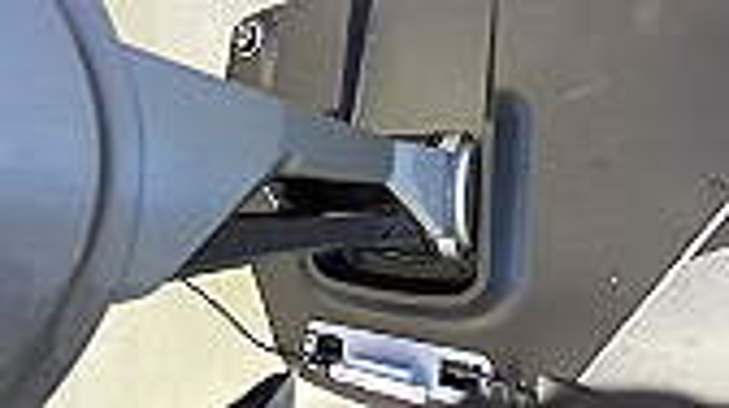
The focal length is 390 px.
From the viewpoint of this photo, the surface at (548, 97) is 38.0 cm away.
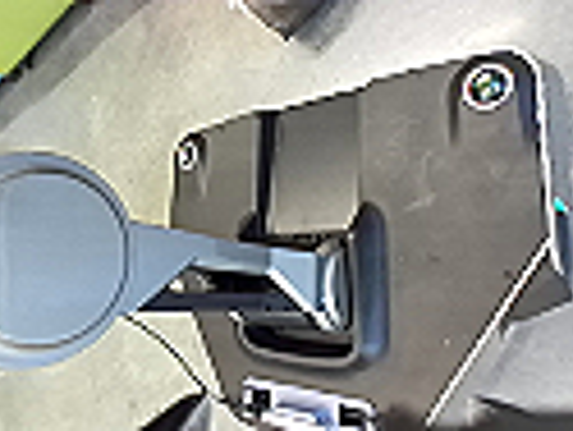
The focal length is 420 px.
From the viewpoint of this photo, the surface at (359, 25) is 89.0 cm away.
